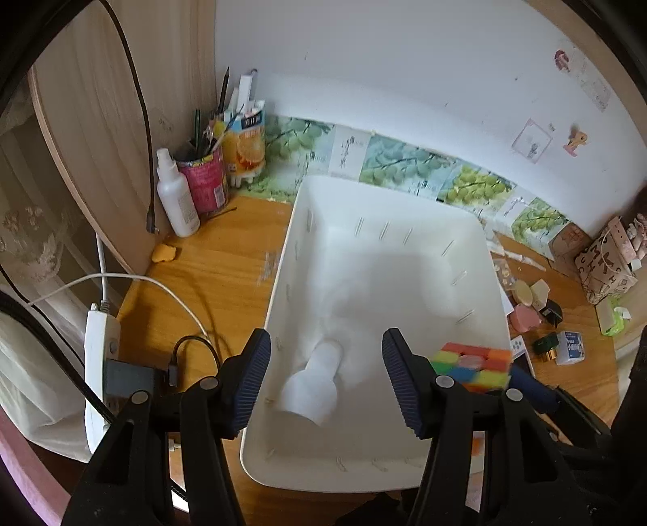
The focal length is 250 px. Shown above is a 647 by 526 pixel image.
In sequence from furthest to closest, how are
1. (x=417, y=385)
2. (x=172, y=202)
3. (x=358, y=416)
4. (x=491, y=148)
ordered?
(x=491, y=148) > (x=172, y=202) > (x=358, y=416) > (x=417, y=385)

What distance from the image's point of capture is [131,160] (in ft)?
0.639

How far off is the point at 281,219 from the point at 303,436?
0.291 meters

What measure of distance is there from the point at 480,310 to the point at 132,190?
1.440 feet

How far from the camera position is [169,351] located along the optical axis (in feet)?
0.766

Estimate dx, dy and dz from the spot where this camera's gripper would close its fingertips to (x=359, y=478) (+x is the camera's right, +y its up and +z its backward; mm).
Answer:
(30, -142, -26)

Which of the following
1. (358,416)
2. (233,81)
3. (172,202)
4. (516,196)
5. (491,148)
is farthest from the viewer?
(516,196)

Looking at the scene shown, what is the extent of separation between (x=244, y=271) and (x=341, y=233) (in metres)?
0.146

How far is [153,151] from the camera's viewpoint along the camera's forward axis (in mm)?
222

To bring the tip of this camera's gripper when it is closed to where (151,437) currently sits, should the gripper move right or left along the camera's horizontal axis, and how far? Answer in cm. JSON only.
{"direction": "left", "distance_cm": 5.0}

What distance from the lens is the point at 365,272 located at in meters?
0.324

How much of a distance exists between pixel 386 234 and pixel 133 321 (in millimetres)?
367

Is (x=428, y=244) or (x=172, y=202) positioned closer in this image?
(x=172, y=202)

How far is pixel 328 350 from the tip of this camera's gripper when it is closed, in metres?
0.138

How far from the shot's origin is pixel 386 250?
0.350 m

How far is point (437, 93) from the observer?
0.275m

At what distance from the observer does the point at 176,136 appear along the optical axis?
0.847ft

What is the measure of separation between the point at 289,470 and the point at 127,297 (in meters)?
0.285

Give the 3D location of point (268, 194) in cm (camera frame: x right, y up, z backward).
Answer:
(-9.2, 12.5, -38.8)

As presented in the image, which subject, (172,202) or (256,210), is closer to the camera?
(172,202)

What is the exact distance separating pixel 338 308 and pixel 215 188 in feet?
0.773

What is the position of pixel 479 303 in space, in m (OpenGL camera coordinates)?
(0.191, -0.041, -0.263)

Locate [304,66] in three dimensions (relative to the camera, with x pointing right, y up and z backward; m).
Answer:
(-0.030, 0.303, -0.277)

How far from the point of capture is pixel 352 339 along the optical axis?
27.2cm

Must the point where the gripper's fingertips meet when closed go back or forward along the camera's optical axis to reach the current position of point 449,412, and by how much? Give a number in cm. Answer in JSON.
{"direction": "back", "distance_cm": 7.1}

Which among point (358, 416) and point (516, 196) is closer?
point (358, 416)

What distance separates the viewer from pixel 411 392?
0.247ft
